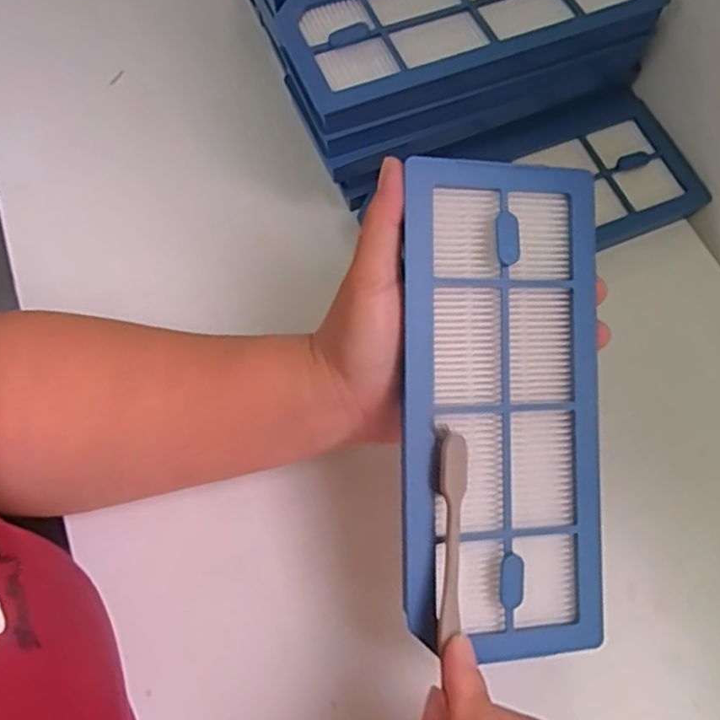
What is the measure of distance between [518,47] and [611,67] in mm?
82

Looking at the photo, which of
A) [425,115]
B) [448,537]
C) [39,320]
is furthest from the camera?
[425,115]

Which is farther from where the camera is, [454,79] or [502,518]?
[454,79]

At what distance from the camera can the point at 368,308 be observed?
0.255 metres

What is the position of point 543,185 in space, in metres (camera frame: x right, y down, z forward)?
(0.080, -0.076, 0.269)

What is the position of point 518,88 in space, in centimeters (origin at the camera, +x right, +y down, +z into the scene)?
(8.9, -15.3, 34.7)

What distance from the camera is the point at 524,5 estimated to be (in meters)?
0.348

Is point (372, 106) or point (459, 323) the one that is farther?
point (372, 106)

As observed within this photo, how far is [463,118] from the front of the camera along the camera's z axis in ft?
1.146

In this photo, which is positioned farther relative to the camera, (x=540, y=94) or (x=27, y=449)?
(x=540, y=94)

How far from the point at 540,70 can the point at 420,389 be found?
8.07 inches

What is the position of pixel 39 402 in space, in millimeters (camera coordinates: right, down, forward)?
(-134, 18, 272)

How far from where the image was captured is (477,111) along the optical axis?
34.9 centimetres

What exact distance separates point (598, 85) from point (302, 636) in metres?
0.360

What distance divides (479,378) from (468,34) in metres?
0.208

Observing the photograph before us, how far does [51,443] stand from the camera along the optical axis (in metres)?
0.276

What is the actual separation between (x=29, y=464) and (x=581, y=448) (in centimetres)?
23.8

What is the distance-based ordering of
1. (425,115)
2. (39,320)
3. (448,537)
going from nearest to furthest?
(448,537)
(39,320)
(425,115)

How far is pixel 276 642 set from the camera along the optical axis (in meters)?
0.312

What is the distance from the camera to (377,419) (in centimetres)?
27.6

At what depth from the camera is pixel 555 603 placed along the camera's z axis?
27.3cm

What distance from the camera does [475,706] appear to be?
0.222 meters

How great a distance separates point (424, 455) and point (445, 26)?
0.238m
